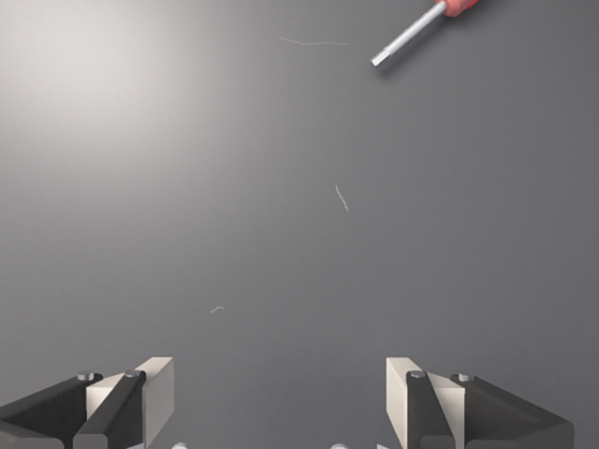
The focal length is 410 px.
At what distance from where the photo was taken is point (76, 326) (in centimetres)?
23.6

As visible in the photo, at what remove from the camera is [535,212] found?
0.763ft

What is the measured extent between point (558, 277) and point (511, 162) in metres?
0.071

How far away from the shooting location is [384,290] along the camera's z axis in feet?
0.770

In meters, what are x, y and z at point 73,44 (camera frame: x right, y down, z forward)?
(-0.126, -0.101, 0.228)

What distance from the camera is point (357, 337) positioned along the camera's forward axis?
236 millimetres

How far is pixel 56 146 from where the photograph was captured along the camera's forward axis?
231 millimetres

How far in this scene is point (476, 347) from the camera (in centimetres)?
23.6

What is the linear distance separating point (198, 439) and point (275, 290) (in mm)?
99

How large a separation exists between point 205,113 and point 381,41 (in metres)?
0.106

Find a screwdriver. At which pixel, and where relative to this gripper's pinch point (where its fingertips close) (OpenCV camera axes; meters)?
(440, 8), offset (0.081, -0.173, 0.064)

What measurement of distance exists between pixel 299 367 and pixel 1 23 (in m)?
0.256

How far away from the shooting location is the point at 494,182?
0.232 m

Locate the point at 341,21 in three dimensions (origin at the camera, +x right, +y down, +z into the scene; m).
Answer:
(0.023, -0.113, 0.228)

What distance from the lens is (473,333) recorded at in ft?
0.773
